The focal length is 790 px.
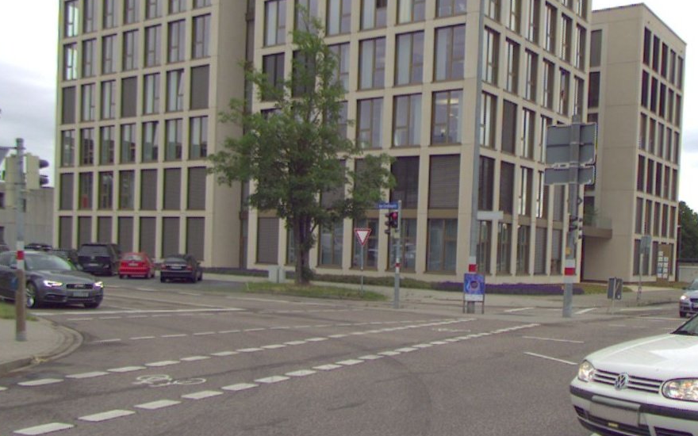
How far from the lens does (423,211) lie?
149 feet

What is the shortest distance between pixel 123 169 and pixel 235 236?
1157 centimetres

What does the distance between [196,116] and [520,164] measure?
947 inches

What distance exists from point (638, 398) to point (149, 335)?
1048cm

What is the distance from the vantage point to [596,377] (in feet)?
20.7

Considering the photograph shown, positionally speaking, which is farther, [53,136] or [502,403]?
[53,136]

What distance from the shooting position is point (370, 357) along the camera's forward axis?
11.8 meters

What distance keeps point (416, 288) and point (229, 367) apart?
100 feet

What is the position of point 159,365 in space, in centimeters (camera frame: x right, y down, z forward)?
(-256, 191, 1055)

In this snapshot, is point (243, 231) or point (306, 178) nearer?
point (306, 178)

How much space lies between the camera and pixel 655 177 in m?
70.9

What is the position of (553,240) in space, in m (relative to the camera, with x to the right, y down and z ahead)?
(13.74, 1.46, 52.64)

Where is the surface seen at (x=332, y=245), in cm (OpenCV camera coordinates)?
(-100, 170, 4955)

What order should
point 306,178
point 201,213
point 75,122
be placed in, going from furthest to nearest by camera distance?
point 75,122
point 201,213
point 306,178

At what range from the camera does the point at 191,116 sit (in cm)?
5837

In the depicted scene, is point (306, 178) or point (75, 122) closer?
point (306, 178)

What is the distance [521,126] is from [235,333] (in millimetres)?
36456

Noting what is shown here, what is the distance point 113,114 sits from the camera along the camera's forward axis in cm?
6323

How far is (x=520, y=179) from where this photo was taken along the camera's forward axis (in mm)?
48472

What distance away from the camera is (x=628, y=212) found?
2629 inches

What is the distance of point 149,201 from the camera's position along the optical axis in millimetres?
60613

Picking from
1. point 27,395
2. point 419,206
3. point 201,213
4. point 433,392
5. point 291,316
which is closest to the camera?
point 27,395

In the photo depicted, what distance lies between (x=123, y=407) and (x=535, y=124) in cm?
4569
